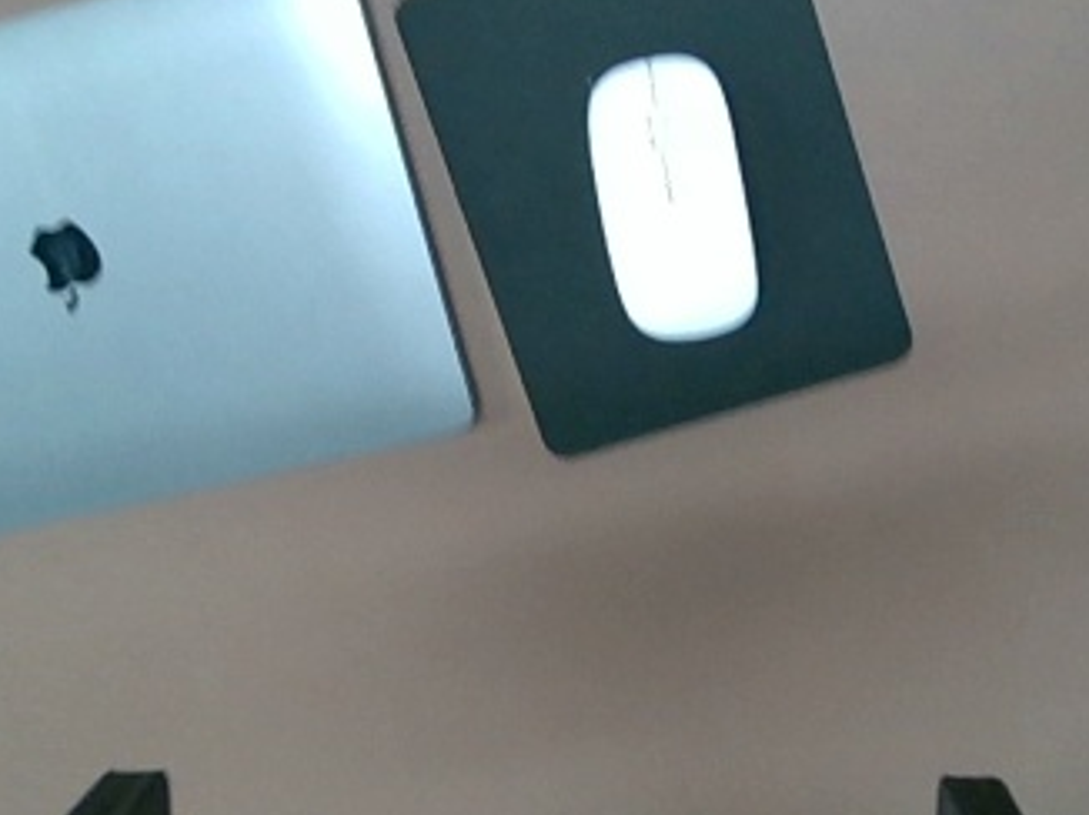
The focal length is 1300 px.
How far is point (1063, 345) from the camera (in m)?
0.535
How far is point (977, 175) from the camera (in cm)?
52.4
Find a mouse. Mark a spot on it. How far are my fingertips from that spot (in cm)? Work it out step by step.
Where the fingertips would meet: pixel (557, 807), depth: about 16.4 cm
Mouse: pixel (679, 198), depth: about 52.1 cm
Forward = object depth - fingertip depth = 52.1 - 16.4 = 35.7 cm
Right of the fingertips: about 2.7 cm
Down from the fingertips: about -11.0 cm
Total distance = sqrt(forward^2 + right^2 + down^2) = sqrt(35.7^2 + 2.7^2 + (-11.0)^2) = 37.5 cm
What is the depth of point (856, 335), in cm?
54.1
